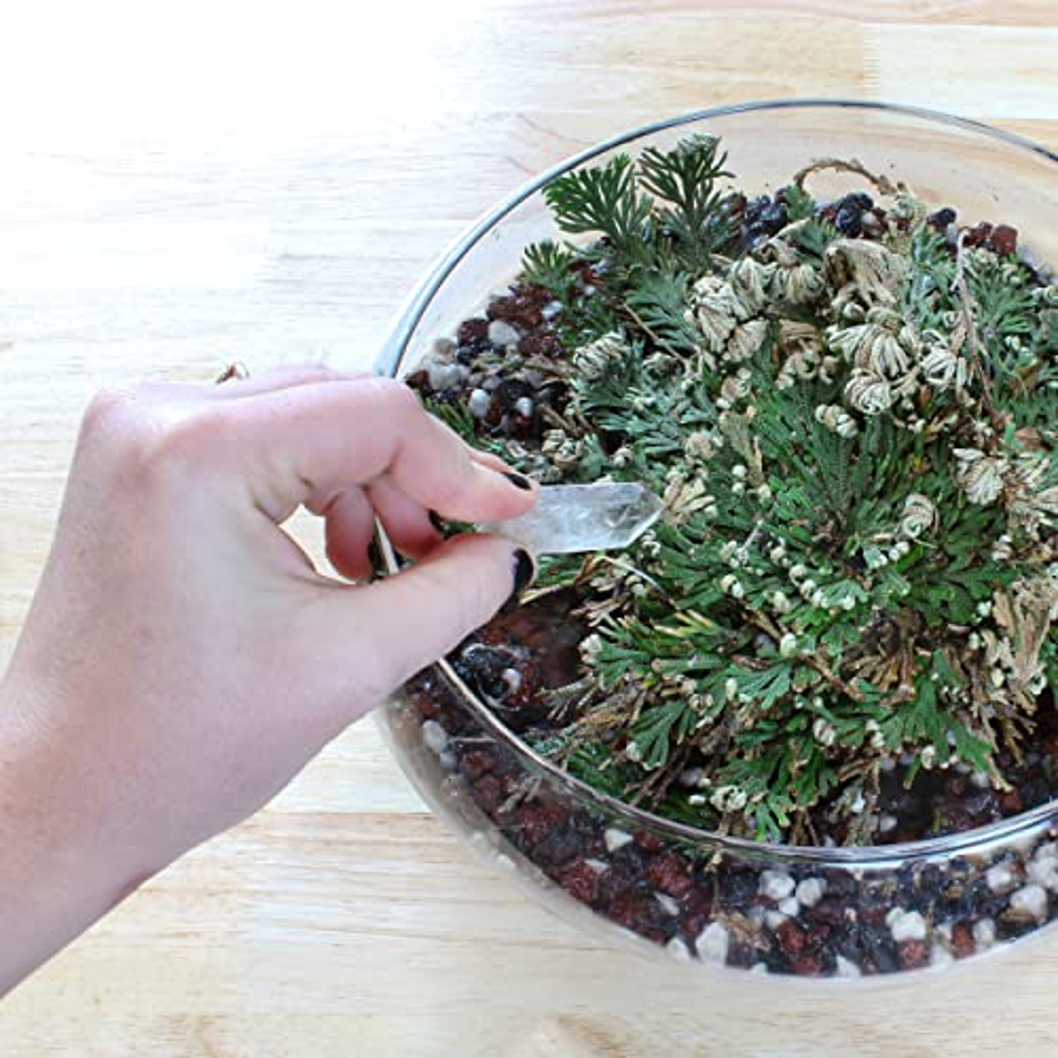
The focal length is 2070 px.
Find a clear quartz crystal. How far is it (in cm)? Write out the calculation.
Position in the image: (582, 517)
Endpoints: (481, 530), (661, 504)
Size in pixels = sqrt((661 - 481)^2 + (530 - 504)^2) = 182 px
Real size: about 4.4 cm
Depth = focal length * real size / size in pixels = 2070 * 4.4 / 182 = 50.0 cm
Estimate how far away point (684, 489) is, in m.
0.510
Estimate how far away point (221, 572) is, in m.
0.438
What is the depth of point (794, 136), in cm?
64.1
